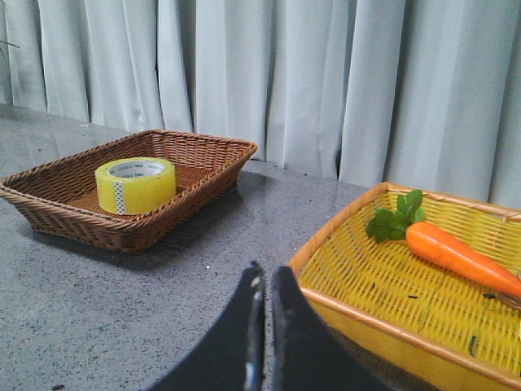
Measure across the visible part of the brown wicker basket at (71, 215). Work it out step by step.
Actual span ≈ 33.2 cm
Edges: (32, 228), (252, 154)
Apparent span = √((252 − 32)² + (228 − 154)²) = 232 px
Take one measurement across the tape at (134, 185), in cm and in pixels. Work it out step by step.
Actual span ≈ 10.6 cm
Edges: (98, 190), (175, 181)
Apparent span = √((175 − 98)² + (190 − 181)²) = 78 px
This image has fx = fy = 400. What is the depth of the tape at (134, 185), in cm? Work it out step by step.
Depth = focal length × actual span / apparent span = 400 × 10.6 / 78 = 54.4 cm
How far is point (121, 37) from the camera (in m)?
0.900
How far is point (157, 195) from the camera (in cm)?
56.2
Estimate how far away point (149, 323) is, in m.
0.382
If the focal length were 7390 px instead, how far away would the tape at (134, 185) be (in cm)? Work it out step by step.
Depth = focal length × actual span / apparent span = 7390 × 10.6 / 78 = 1004.3 cm
